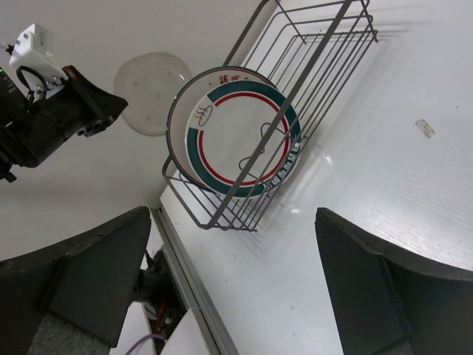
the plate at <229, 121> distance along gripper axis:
0.26 m.
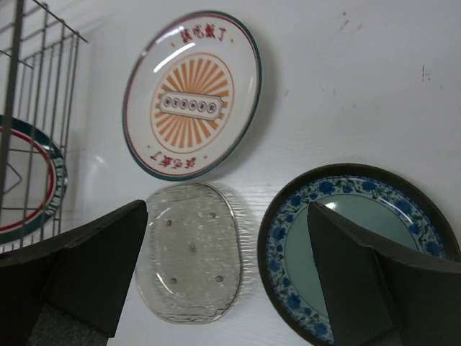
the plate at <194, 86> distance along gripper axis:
0.21 m.
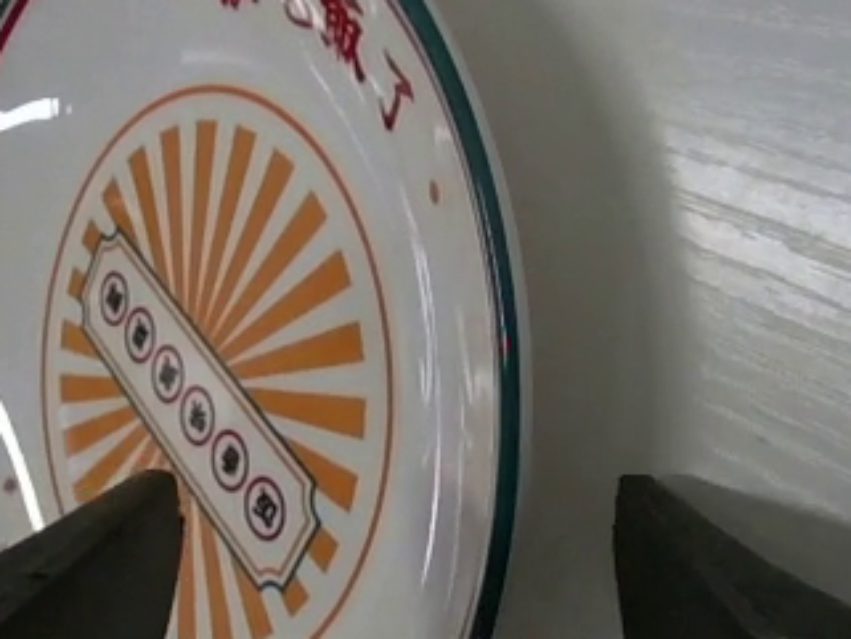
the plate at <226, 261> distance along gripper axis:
0.07 m.
